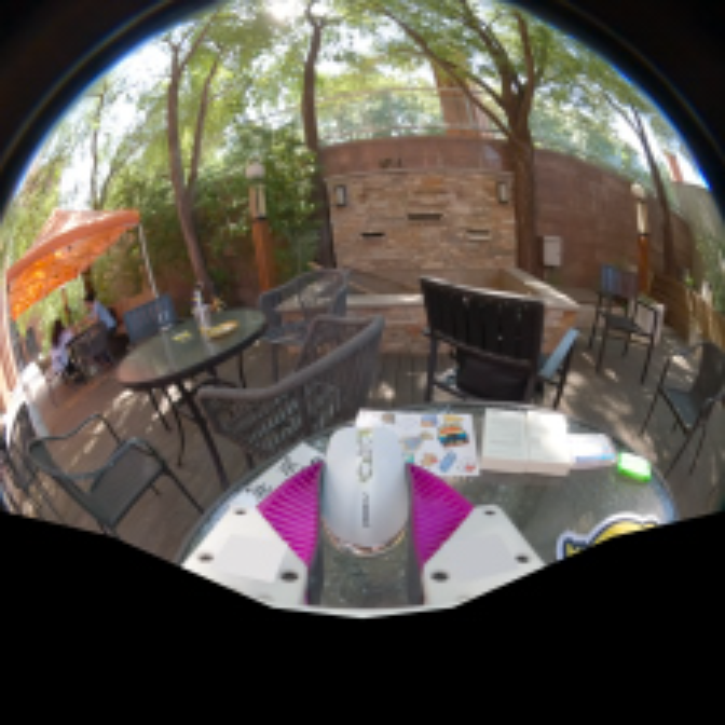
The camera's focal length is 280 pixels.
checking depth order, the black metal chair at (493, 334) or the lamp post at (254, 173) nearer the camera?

black metal chair

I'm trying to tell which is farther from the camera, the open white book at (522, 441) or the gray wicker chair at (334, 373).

gray wicker chair

